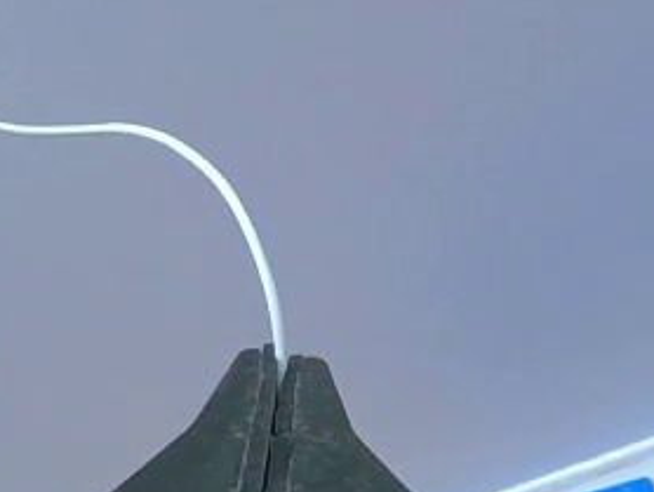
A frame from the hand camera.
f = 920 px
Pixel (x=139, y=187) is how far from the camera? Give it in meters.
0.503 m

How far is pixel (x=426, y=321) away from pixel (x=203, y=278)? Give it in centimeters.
14.4 cm

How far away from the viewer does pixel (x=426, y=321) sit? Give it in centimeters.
58.4 cm

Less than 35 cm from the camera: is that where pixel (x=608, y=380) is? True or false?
false

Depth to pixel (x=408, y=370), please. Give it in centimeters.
61.2 cm

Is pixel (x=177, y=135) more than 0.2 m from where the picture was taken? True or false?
true

